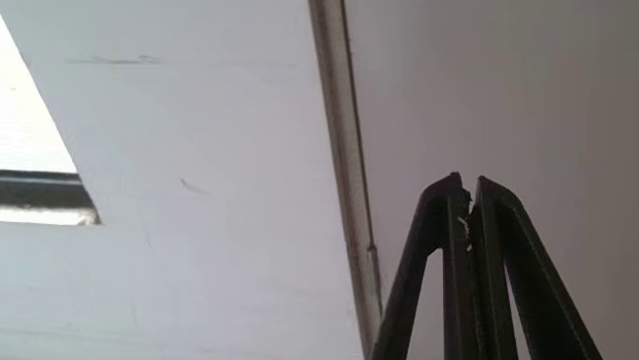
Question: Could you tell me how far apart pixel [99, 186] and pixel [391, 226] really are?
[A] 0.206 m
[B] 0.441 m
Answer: [B] 0.441 m

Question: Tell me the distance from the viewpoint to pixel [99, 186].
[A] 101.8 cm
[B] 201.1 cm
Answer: [A] 101.8 cm

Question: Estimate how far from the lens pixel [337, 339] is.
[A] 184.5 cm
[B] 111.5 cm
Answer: [B] 111.5 cm

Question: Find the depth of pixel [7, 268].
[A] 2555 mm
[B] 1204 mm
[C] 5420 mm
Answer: [B] 1204 mm

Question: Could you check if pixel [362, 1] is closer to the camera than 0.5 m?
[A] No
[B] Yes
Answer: [A] No

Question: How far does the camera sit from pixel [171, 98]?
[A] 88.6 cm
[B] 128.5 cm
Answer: [A] 88.6 cm

